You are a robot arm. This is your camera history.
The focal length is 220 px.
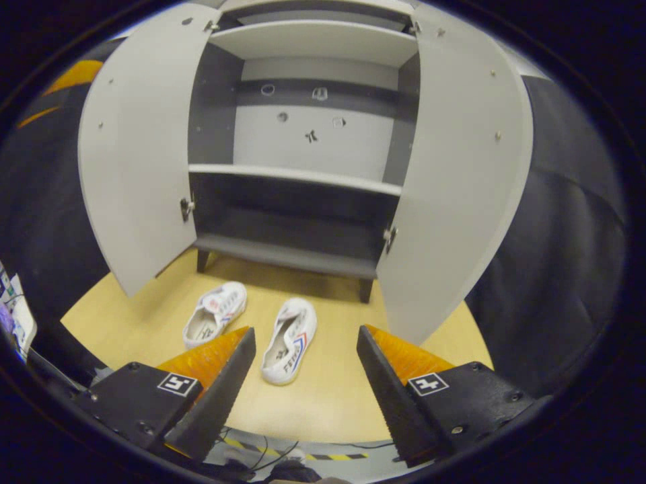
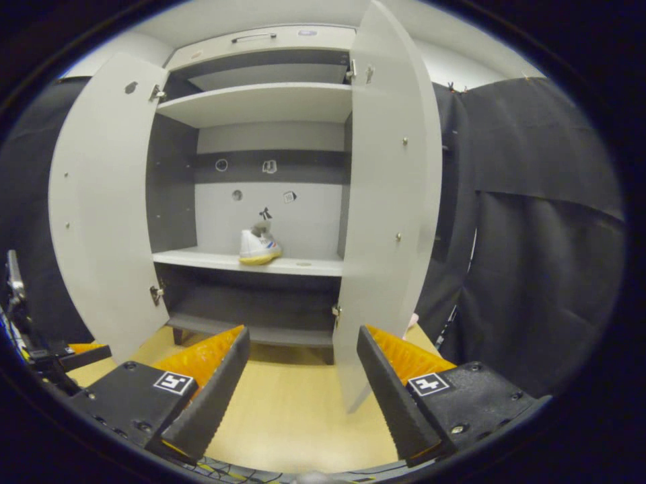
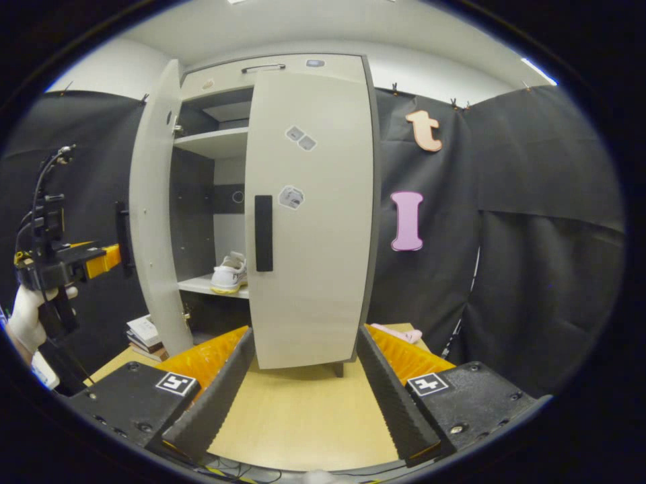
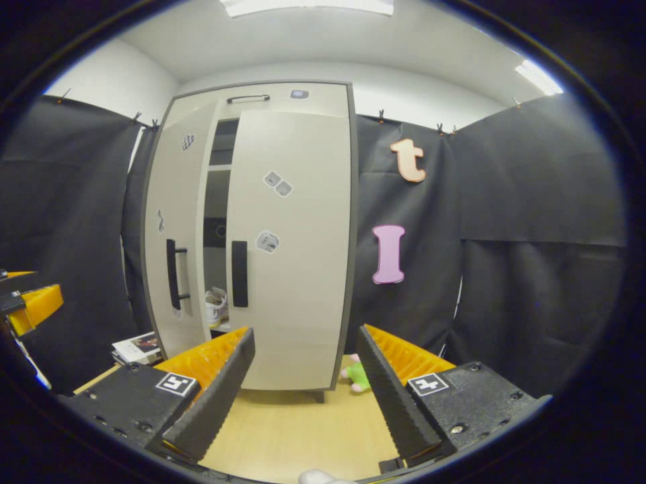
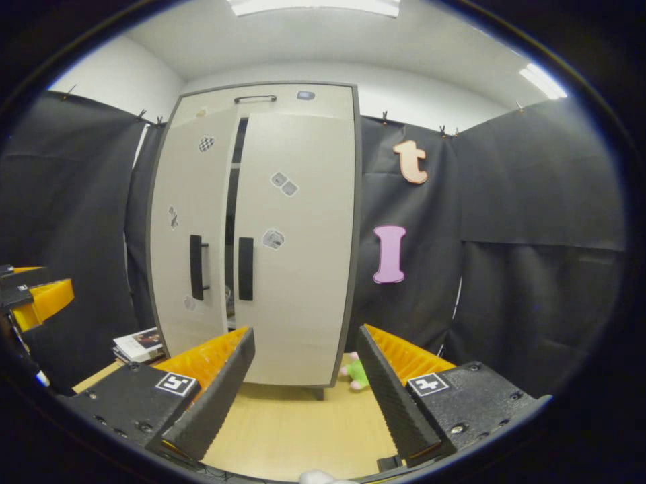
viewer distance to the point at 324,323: 19.1in
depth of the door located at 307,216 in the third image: 16.0in
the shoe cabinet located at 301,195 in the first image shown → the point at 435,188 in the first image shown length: 18.7in
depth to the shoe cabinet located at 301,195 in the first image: 26.7in
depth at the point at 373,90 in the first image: 18.7in
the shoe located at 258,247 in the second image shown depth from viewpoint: 16.4in
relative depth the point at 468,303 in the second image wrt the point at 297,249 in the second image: 8.5in
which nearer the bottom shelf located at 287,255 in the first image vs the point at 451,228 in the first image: the point at 451,228 in the first image
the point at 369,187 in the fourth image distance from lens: 40.3in
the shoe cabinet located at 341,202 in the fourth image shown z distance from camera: 17.8in
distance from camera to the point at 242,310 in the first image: 17.4in
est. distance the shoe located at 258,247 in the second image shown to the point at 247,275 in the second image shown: 13.5in
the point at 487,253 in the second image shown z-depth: 32.4in
